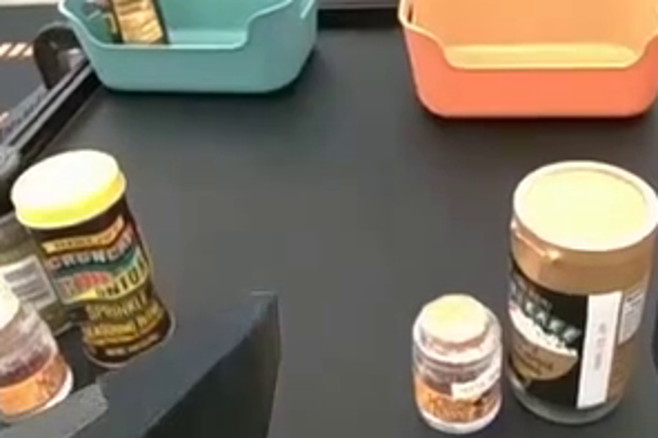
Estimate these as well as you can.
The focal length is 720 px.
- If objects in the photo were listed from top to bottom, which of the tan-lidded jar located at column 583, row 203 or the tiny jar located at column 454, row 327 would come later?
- the tiny jar
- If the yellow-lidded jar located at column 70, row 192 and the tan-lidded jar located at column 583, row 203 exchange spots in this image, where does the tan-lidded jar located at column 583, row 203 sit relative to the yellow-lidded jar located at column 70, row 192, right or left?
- left
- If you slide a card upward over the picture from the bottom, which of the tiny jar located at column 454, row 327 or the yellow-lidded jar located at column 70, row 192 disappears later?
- the yellow-lidded jar
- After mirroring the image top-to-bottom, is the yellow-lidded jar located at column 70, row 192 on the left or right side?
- left
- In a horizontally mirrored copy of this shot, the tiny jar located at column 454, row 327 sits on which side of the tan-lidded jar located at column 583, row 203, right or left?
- right
